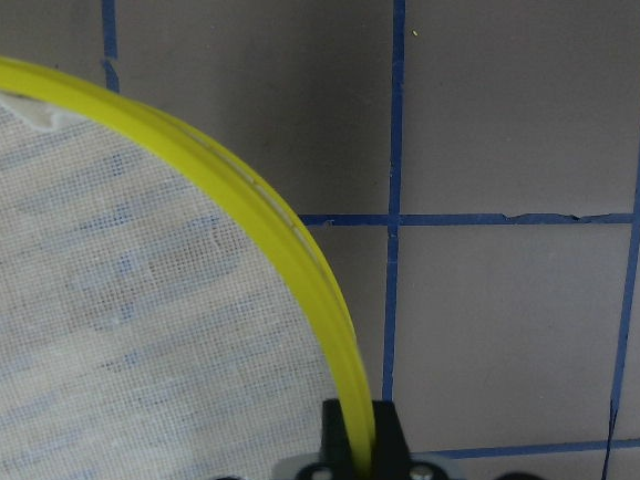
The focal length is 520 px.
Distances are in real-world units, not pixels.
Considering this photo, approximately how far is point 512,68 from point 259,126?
0.226 metres

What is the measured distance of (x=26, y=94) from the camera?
11.8 cm

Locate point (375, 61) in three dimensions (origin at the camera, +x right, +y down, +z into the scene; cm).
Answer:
(4.8, -15.2, 44.0)

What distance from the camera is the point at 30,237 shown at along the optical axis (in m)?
0.153

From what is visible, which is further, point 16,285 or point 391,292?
point 391,292

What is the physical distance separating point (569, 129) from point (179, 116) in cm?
34.5

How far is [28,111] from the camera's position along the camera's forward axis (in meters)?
0.134

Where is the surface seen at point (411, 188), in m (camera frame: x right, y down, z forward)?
(0.082, -0.046, 0.463)

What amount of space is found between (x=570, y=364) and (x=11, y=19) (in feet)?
1.918

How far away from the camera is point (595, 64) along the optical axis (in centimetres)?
45.9

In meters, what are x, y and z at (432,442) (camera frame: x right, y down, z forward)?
(0.112, 0.203, 0.510)

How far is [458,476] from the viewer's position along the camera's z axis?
0.375 feet

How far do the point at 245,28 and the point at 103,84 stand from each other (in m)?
0.125

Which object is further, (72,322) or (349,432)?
(72,322)

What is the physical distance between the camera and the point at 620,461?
53.7 centimetres

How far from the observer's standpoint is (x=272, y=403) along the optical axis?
0.527 ft

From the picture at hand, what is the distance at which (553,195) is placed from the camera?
477mm

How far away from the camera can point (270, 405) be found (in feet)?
0.527

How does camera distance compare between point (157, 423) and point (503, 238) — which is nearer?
point (157, 423)

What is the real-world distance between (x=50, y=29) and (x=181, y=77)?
10.7 centimetres

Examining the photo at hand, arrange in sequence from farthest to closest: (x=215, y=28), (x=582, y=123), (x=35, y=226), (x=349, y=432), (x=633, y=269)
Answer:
(x=633, y=269) > (x=582, y=123) > (x=215, y=28) > (x=35, y=226) > (x=349, y=432)

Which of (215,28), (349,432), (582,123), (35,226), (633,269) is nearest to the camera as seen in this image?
(349,432)

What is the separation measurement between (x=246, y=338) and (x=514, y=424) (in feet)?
1.463
